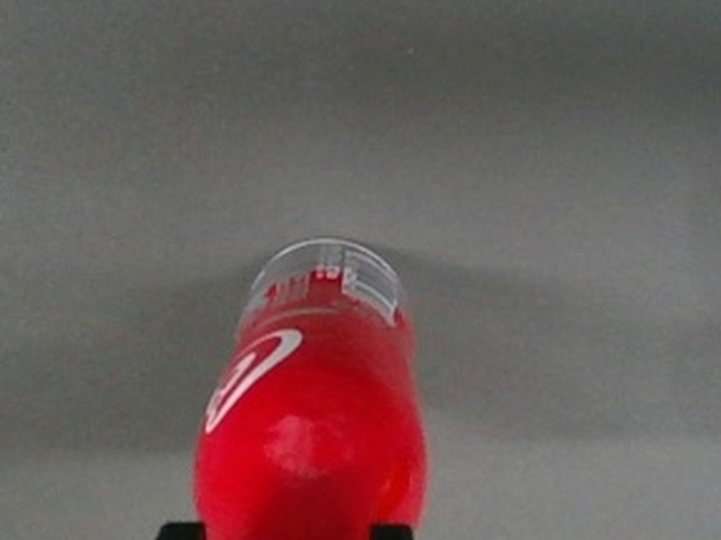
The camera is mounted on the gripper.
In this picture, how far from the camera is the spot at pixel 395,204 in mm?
302

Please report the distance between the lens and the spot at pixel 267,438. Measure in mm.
184

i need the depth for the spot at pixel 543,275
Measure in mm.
310

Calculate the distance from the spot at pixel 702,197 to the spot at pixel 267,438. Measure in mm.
181

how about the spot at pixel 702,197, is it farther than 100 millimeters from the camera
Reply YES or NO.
YES

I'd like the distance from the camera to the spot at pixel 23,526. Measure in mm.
328

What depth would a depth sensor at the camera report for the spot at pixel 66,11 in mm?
283

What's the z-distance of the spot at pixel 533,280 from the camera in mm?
310

